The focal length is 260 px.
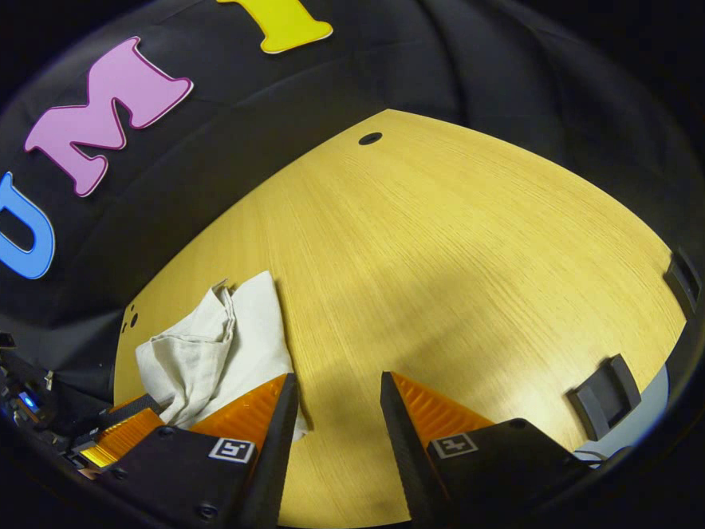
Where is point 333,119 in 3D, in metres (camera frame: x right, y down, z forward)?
(-0.040, -0.419, 0.553)

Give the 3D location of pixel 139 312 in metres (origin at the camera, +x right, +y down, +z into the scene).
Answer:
(-0.673, 0.172, 0.590)

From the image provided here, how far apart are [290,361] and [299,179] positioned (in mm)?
443

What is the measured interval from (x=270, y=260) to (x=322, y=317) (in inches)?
6.70

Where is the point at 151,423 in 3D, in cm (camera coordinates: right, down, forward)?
(-19.1, 17.6, 14.1)

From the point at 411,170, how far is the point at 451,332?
0.967ft

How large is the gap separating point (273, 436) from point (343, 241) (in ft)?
0.979

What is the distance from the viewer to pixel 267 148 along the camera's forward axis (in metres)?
0.536

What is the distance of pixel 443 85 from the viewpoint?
1.592ft

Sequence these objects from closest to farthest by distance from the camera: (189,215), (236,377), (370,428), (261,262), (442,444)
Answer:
(442,444)
(370,428)
(236,377)
(261,262)
(189,215)

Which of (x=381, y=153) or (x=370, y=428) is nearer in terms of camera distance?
(x=370, y=428)

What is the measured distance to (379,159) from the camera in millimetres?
448

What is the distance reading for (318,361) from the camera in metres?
0.253

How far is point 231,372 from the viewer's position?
10.31 inches

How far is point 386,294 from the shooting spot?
268mm

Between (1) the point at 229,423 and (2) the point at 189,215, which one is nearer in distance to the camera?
(1) the point at 229,423

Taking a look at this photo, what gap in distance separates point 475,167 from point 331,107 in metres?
0.414

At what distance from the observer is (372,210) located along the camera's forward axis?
1.191 feet

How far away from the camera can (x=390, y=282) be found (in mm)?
276

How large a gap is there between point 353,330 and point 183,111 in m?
0.556

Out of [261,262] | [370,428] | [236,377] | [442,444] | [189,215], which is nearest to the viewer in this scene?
[442,444]

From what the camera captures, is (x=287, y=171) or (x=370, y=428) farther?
(x=287, y=171)

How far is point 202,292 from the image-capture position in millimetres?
453
